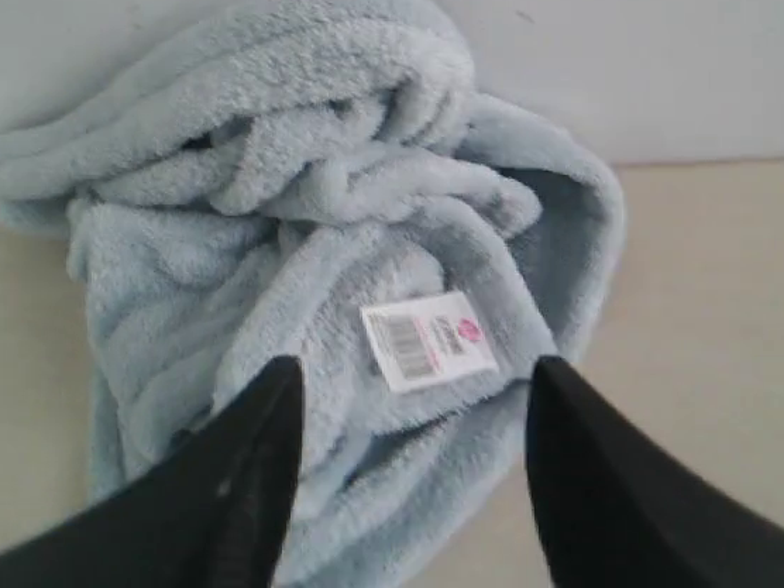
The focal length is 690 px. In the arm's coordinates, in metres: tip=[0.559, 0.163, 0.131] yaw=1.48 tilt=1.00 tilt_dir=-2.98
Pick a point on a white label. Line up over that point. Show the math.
White label: at (429, 341)
Going straight down, the gripper lands at: (562, 540)
Gap right in the image ≈ -0.029 m
Gap up in the image ≈ 0.055 m
Image right, in the arm's axes = (cos(yaw), sin(yaw)) = (cos(1.48), sin(1.48)) = (0.091, 0.996)
Image up, in the arm's axes = (-sin(yaw), cos(yaw)) = (-0.996, 0.091)
Move = gap right · image right + gap up · image up = -0.029 · (0.091, 0.996) + 0.055 · (-0.996, 0.091) = (-0.057, -0.024) m
New position = tip + move = (0.559, 0.163) + (-0.057, -0.024) = (0.502, 0.139) m
Distance to move = √((-0.057)² + (-0.024)²) = 0.062 m
Lined up before moving (within 0.02 m)? 0.062 ≥ 0.02, so no
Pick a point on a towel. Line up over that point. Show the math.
Towel: at (303, 164)
Going straight down, the gripper lands at: (562, 540)
Gap right in the image ≈ -0.059 m
Gap up in the image ≈ 0.105 m
Image right, in the arm's axes = (cos(yaw), sin(yaw)) = (cos(1.48), sin(1.48)) = (0.091, 0.996)
Image up, in the arm's axes = (-sin(yaw), cos(yaw)) = (-0.996, 0.091)
Move = gap right · image right + gap up · image up = -0.059 · (0.091, 0.996) + 0.105 · (-0.996, 0.091) = (-0.110, -0.049) m
New position = tip + move = (0.559, 0.163) + (-0.110, -0.049) = (0.449, 0.114) m
Distance to move = √((-0.110)² + (-0.049)²) = 0.120 m
Lined up before moving (within 0.02 m)? 0.120 ≥ 0.02, so no
